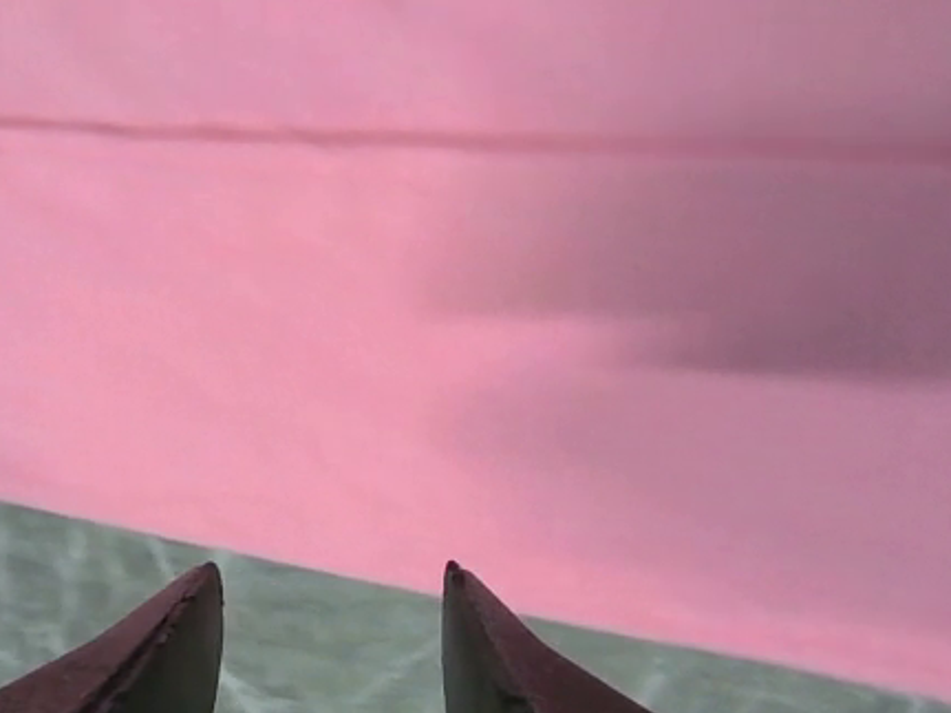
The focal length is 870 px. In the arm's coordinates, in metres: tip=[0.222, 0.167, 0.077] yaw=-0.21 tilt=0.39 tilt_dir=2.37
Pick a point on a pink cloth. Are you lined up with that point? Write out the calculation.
Pink cloth: at (623, 294)
Where the gripper would land: (436, 385)
Error right in the image ≈ 0.037 m
Error up in the image ≈ 0.028 m
Image right, in the arm's axes = (cos(yaw), sin(yaw)) = (cos(-0.21), sin(-0.21)) = (0.978, -0.208)
Image up, in the arm's axes = (-sin(yaw), cos(yaw)) = (0.208, 0.978)
Move = error right × image right + error up × image up = 0.037 × (0.978, -0.208) + 0.028 × (0.208, 0.978) = (0.042, 0.020) m
Goal = tip + move = (0.222, 0.167) + (0.042, 0.020) = (0.264, 0.187) m
Length of the move = √(0.042² + 0.020²) = 0.047 m
Lined up (within 0.02 m)? 0.047 ≥ 0.02, so no
